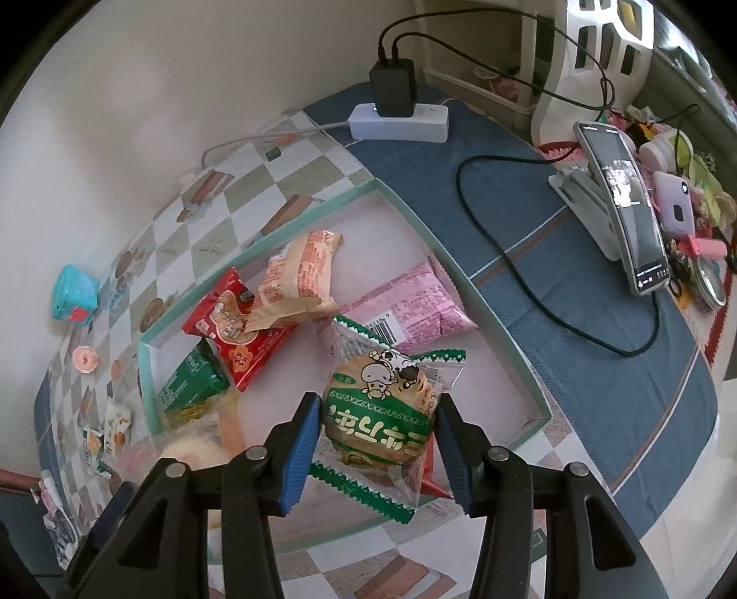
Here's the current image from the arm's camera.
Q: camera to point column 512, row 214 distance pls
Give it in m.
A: Relative to the camera, point column 512, row 214 sits at a depth of 0.220 m.
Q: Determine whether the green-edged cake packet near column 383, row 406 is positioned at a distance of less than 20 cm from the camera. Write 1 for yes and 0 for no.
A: 1
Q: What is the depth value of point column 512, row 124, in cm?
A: The depth of point column 512, row 124 is 27.1 cm.
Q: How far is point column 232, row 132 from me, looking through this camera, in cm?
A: Along the camera's viewing axis, point column 232, row 132 is 32.4 cm out.
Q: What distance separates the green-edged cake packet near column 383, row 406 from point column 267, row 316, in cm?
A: A straight line from the green-edged cake packet near column 383, row 406 to point column 267, row 316 would be 10.6 cm long.
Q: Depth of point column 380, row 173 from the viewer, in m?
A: In camera coordinates, point column 380, row 173 has a depth of 0.261 m.
